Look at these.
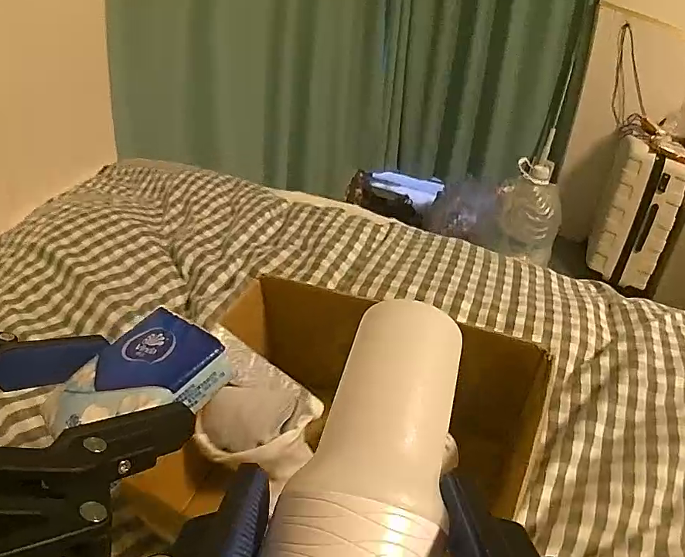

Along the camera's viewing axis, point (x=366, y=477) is 96 mm out.
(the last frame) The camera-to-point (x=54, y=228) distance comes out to 464 mm.
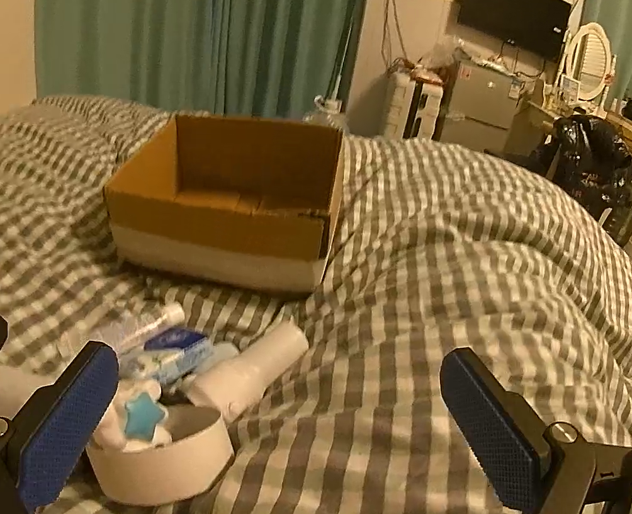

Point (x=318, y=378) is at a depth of 229 mm.
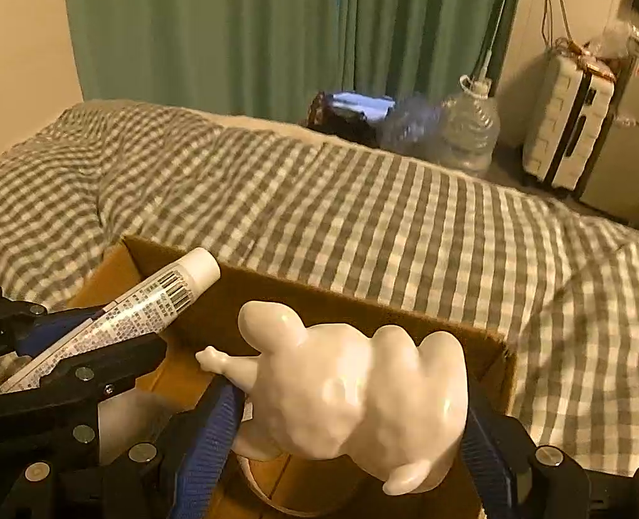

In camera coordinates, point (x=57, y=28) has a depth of 551 mm.
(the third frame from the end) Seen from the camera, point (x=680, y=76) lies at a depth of 1546 mm.
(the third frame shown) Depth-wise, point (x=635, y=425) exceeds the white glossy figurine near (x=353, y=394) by 66 mm.
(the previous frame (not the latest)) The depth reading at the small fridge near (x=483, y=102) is 1847 mm.
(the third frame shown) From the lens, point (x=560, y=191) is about 1551 mm away.
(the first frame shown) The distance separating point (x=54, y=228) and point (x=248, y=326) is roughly 293 mm.
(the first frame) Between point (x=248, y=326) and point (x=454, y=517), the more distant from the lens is point (x=248, y=326).
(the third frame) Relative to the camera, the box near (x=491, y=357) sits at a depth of 152 mm.
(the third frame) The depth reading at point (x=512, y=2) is 1428 mm.
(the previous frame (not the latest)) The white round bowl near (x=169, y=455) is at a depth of 159 mm.
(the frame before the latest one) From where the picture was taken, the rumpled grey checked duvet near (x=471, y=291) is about 271 mm away.
